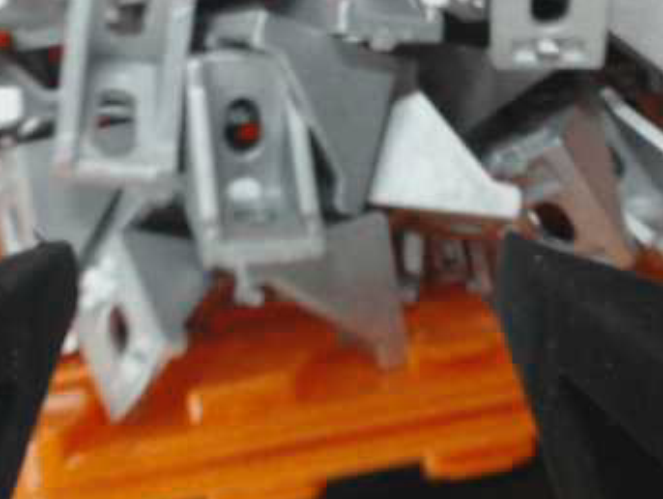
Operator: At which pixel can you see any corner brachets, and how far away, in mm? Answer in JSON.
Robot: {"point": [283, 113], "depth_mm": 212}
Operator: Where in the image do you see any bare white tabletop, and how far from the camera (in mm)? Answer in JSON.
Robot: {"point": null, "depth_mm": null}
